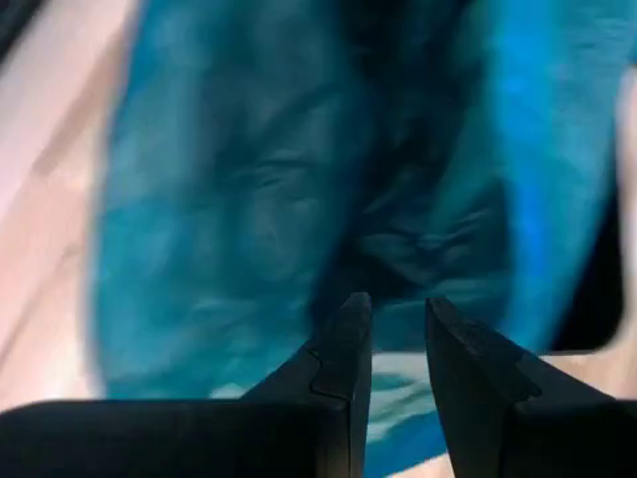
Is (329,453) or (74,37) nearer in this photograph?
(329,453)

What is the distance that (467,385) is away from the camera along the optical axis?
0.07m

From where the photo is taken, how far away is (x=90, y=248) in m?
0.34

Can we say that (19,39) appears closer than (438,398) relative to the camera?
No

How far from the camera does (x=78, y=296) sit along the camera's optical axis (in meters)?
0.34

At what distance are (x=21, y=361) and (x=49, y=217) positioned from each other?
0.346ft

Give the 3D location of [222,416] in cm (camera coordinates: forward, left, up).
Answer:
(3.5, 0.8, -1.4)

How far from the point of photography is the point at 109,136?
0.36 m

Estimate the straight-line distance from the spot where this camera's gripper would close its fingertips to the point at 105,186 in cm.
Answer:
31.3

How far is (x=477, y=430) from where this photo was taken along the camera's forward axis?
0.226ft

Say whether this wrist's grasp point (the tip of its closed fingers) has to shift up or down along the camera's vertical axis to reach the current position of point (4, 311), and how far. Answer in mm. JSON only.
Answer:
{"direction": "down", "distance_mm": 32}

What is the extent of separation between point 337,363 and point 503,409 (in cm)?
2.6

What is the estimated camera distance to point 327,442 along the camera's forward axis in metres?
0.04

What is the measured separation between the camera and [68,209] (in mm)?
346

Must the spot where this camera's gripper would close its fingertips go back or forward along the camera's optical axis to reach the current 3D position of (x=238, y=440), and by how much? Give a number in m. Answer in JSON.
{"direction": "back", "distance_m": 0.072}

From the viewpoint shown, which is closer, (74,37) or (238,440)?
(238,440)

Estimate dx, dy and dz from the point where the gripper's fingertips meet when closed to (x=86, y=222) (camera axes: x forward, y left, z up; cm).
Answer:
(24.0, 19.8, 3.3)

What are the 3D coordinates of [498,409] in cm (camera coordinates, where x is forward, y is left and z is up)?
(6.0, -2.6, -2.5)

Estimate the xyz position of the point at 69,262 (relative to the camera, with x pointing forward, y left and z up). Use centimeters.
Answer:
(34.1, 18.5, -1.8)

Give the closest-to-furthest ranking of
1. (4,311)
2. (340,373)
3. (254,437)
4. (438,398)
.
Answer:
(254,437) → (340,373) → (438,398) → (4,311)

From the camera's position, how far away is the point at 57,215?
34.4 cm

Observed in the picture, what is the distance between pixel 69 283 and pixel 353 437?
1.092 feet

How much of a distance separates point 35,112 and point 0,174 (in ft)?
0.18

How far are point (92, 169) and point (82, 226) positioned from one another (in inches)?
1.79

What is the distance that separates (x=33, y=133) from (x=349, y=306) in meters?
0.35

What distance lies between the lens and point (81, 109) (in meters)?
0.36

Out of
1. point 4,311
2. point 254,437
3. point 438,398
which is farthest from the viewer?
point 4,311
